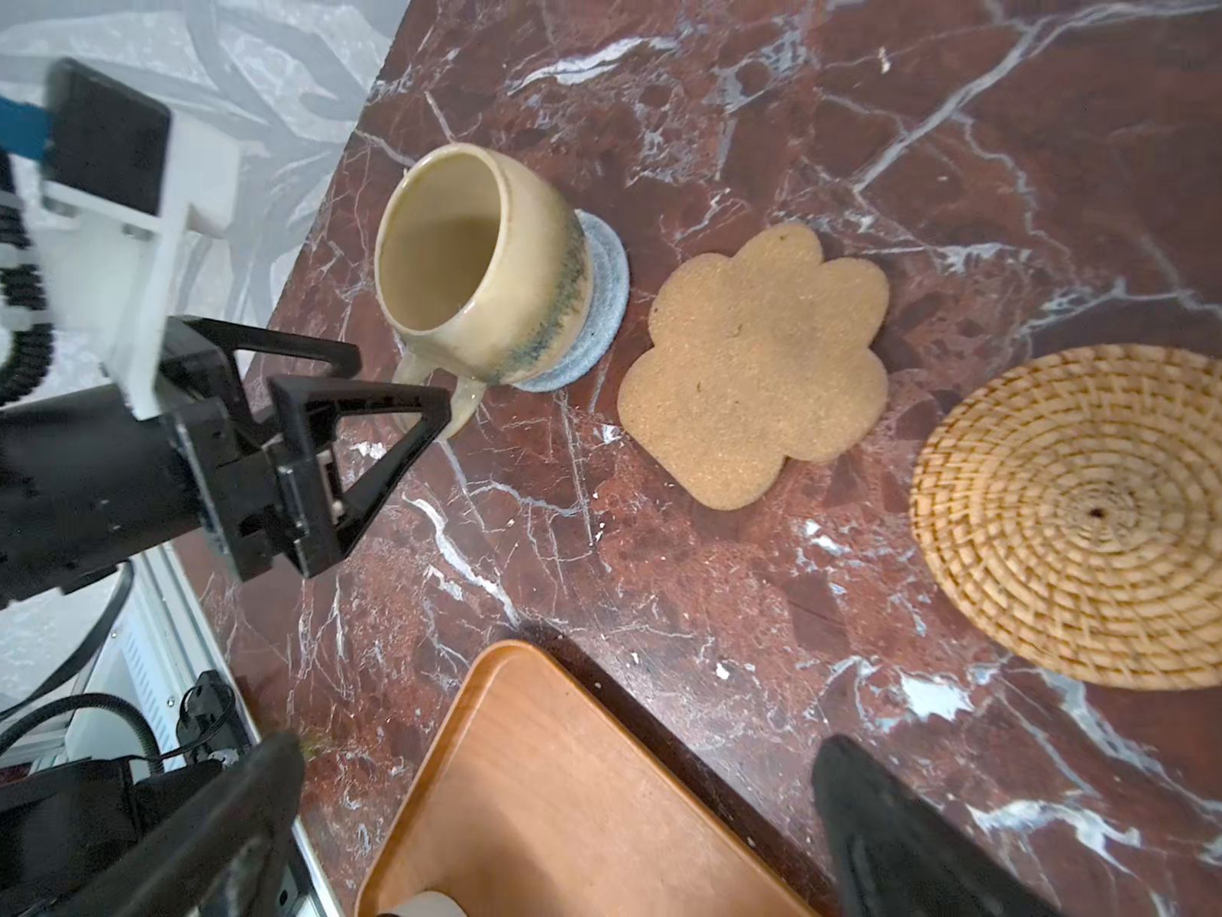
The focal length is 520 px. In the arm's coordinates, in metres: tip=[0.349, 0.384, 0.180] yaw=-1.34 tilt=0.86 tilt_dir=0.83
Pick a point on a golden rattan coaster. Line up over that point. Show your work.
Golden rattan coaster: at (1113, 516)
Spot straight below the gripper: (747, 650)
Gap right in the picture ≈ 0.123 m
Gap up in the picture ≈ 0.048 m
Picture right, in the arm's axes = (cos(yaw), sin(yaw)) = (cos(-1.34), sin(-1.34)) = (0.229, -0.973)
Picture up, in the arm's axes = (-sin(yaw), cos(yaw)) = (0.973, 0.229)
Move = gap right * picture right + gap up * picture up = 0.123 * (0.229, -0.973) + 0.048 * (0.973, 0.229) = (0.075, -0.109) m
Goal = tip + move = (0.349, 0.384) + (0.075, -0.109) = (0.424, 0.275) m
Distance to move = sqrt(0.075^2 + (-0.109)^2) = 0.132 m
Already lined up (within 0.02 m)? 0.132 >= 0.02, so no
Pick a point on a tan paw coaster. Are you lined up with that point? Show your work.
Tan paw coaster: at (757, 365)
Spot straight below the gripper: (747, 650)
Gap right in the picture ≈ 0.016 m
Gap up in the picture ≈ 0.121 m
Picture right, in the arm's axes = (cos(yaw), sin(yaw)) = (cos(-1.34), sin(-1.34)) = (0.229, -0.973)
Picture up, in the arm's axes = (-sin(yaw), cos(yaw)) = (0.973, 0.229)
Move = gap right * picture right + gap up * picture up = 0.016 * (0.229, -0.973) + 0.121 * (0.973, 0.229) = (0.121, 0.012) m
Goal = tip + move = (0.349, 0.384) + (0.121, 0.012) = (0.470, 0.396) m
Distance to move = sqrt(0.121^2 + 0.012^2) = 0.122 m
Lined up (within 0.02 m)? 0.122 >= 0.02, so no
